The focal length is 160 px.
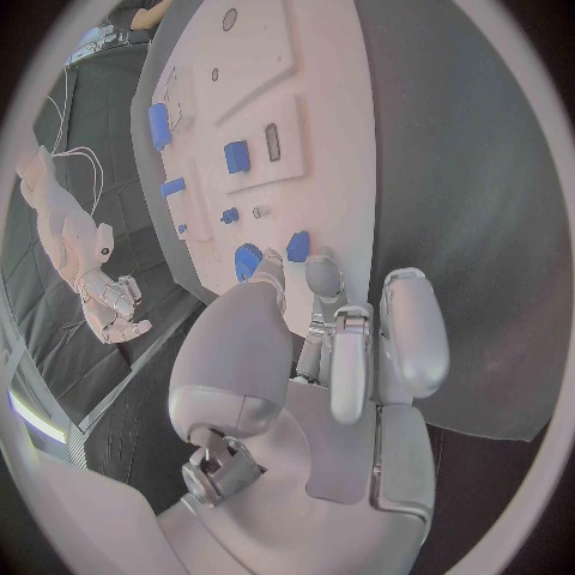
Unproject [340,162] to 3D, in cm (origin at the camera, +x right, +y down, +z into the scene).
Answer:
(3.5, -7.0, 9.7)

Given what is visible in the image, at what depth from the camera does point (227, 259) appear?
250 millimetres

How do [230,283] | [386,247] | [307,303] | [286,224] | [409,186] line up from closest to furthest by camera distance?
1. [409,186]
2. [386,247]
3. [286,224]
4. [307,303]
5. [230,283]

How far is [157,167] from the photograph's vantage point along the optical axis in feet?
0.916

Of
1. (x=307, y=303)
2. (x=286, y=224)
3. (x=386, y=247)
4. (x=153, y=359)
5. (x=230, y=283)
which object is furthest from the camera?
(x=153, y=359)

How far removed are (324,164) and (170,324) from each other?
1.413m

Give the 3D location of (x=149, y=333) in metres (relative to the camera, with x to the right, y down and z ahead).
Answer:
(-1.018, 0.263, 0.906)

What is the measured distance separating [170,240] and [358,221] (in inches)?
20.67

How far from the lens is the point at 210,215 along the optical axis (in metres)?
0.219

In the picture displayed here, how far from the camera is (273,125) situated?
101 mm

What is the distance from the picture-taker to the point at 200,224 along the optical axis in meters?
0.223

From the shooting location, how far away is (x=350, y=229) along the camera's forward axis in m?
0.117

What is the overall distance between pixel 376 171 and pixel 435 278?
7.9cm

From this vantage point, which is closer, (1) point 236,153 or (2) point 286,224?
(1) point 236,153

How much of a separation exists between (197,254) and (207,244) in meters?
0.075

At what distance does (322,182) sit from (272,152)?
4.5 centimetres

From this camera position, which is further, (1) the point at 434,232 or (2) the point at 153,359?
(2) the point at 153,359

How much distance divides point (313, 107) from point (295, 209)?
0.069 m

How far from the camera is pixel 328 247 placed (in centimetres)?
13.6

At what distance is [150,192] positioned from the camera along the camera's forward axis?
377mm

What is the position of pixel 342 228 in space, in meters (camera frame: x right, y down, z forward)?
(0.041, -0.038, 0.121)

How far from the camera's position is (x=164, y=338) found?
97.3 centimetres
